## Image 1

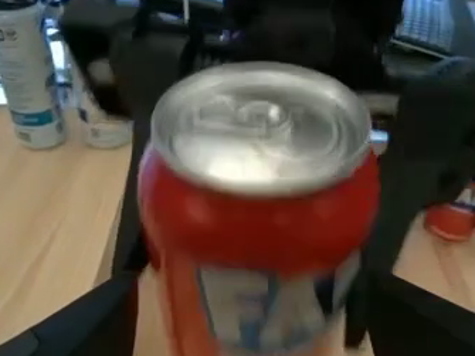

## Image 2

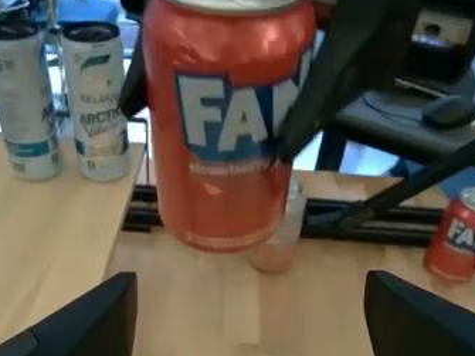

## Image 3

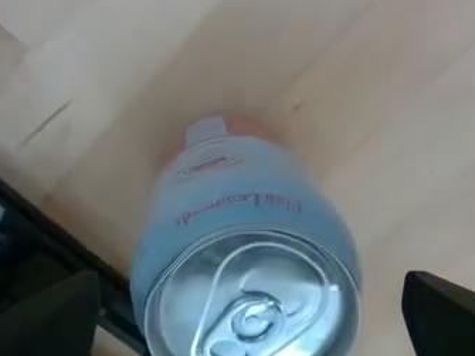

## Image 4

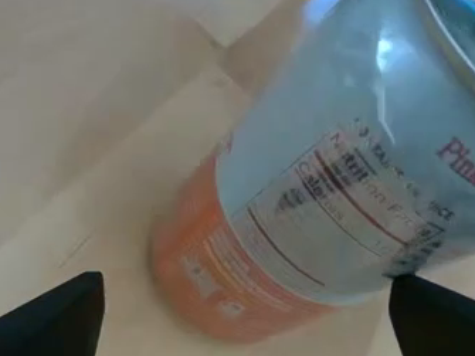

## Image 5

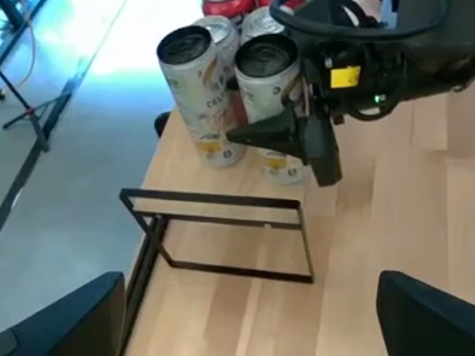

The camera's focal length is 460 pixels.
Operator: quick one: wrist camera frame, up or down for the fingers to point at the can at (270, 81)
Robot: up
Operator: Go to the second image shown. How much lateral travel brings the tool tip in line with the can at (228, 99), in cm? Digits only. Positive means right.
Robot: -0.2
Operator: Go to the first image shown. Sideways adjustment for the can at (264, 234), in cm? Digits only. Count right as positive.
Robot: +0.3
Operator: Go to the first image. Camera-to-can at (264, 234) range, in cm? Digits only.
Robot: 10.2
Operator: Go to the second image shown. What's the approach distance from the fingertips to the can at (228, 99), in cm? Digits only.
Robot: 6.6
